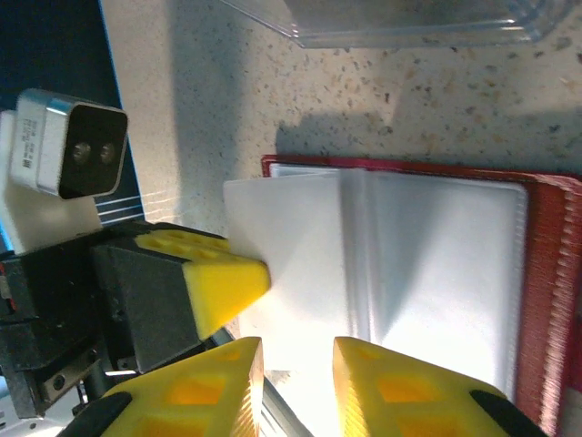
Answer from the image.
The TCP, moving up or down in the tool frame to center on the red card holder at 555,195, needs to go 3.8 cm up.
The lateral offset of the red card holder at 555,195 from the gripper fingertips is 6.6 cm to the right.
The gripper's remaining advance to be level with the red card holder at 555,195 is 1.7 cm.
